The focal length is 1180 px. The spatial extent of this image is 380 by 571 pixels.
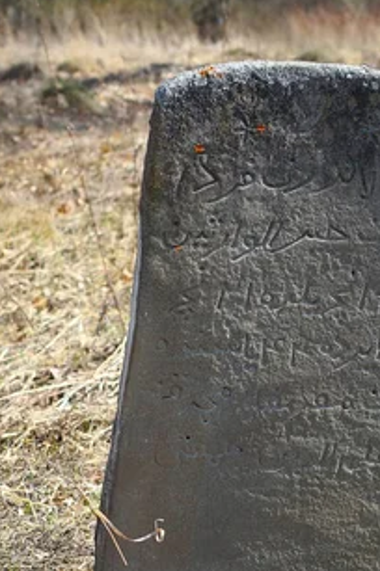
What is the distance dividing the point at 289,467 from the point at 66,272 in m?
3.77

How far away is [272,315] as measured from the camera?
8.09ft

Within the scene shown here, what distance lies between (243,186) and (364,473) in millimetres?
684

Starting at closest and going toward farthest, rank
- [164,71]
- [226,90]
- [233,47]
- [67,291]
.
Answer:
[226,90] → [67,291] → [164,71] → [233,47]

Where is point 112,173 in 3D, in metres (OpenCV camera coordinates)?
(-0.56, -0.81, 8.63)

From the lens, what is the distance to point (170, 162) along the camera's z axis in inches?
92.3

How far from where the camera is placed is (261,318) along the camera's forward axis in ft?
8.08

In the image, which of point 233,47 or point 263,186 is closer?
point 263,186

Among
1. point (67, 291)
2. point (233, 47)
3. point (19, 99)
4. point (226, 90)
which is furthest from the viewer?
point (233, 47)

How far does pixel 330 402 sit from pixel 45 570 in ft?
4.12

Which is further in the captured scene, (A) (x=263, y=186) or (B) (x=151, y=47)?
(B) (x=151, y=47)

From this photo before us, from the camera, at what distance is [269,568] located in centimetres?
257

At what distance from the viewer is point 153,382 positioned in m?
2.44

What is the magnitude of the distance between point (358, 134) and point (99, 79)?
36.5 ft

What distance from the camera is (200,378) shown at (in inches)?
96.7

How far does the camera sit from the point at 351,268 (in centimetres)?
246

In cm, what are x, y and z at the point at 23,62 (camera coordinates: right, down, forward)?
(-198, -266, 1416)

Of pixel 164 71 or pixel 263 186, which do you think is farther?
pixel 164 71

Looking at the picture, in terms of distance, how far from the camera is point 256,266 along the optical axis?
7.99 feet

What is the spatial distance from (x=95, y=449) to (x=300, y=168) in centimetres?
208

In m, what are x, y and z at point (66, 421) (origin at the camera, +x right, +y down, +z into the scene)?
(-0.47, 0.51, 4.43)

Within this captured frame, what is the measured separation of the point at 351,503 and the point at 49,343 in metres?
2.85

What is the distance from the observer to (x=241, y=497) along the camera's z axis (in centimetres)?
253
